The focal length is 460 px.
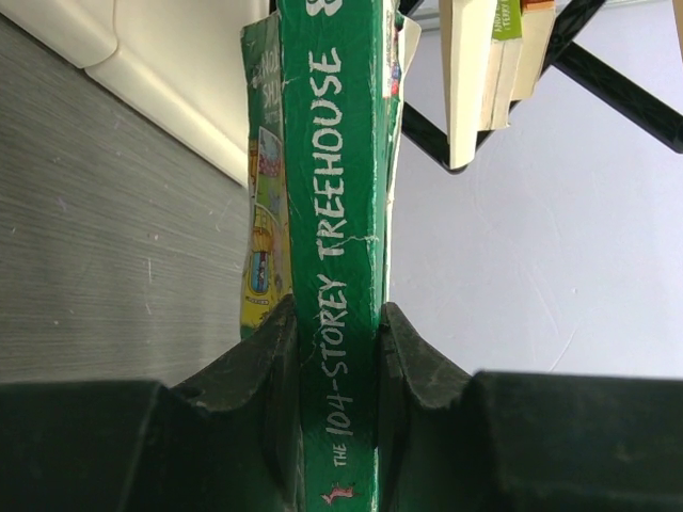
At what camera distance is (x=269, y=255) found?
0.534ft

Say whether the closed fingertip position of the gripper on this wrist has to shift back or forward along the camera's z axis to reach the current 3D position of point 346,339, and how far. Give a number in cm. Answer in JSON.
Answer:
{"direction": "back", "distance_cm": 3.3}

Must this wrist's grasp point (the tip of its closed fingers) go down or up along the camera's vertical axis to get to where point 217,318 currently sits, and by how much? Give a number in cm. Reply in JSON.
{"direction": "down", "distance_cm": 3.6}

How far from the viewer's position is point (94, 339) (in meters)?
0.261

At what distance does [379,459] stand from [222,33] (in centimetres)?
37.7

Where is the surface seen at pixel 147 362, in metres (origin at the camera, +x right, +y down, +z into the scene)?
(-0.129, 0.071, 0.306)

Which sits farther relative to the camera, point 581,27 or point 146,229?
point 581,27

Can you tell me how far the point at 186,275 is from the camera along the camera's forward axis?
36.0 centimetres

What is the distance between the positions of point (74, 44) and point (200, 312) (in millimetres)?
211

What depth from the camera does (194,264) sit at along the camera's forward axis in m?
0.375

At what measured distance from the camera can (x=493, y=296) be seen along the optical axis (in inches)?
25.20

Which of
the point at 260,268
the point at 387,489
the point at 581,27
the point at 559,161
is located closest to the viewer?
the point at 387,489

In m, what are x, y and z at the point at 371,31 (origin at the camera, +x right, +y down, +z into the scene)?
(0.006, -0.046, 0.095)

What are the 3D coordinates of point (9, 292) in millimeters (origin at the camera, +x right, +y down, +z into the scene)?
(-153, 17, 211)

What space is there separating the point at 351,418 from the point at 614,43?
749mm

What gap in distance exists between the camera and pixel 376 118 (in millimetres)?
101

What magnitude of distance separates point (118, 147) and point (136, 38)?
66mm

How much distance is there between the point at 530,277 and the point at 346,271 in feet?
1.912

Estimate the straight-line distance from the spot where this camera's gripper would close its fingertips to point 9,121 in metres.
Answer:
0.188

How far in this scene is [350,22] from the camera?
0.094 metres

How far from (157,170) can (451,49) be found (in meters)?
0.214

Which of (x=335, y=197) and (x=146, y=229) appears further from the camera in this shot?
(x=146, y=229)

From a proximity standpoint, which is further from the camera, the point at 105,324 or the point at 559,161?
the point at 559,161

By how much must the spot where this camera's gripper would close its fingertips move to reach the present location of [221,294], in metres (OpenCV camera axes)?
(-0.107, 0.016, 0.267)

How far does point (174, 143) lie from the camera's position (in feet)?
1.162

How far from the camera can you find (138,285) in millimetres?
303

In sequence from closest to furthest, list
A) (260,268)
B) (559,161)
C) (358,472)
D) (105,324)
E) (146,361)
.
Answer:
(358,472) < (260,268) < (105,324) < (146,361) < (559,161)
